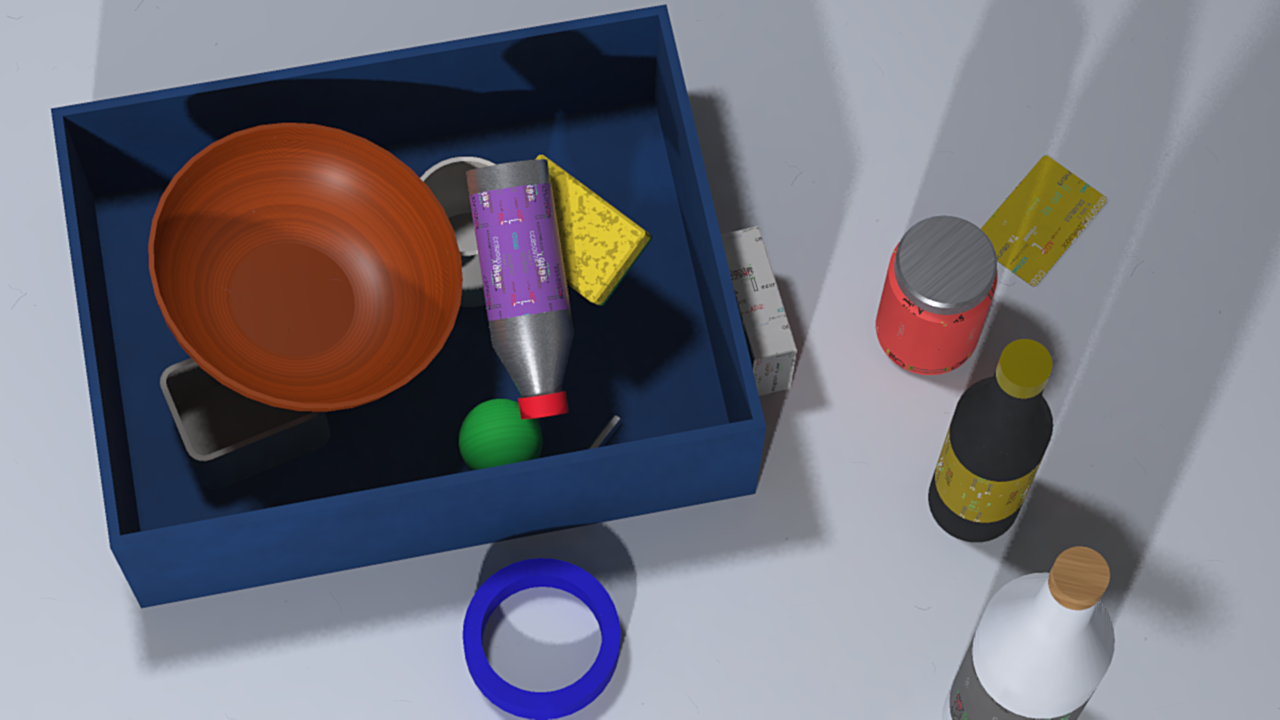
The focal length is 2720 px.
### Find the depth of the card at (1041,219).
6.0 feet.

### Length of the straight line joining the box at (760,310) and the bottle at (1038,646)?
1.1 feet.

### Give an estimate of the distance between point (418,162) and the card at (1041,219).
1.4 feet.

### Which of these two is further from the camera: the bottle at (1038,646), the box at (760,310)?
The box.

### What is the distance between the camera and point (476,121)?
6.1 feet.

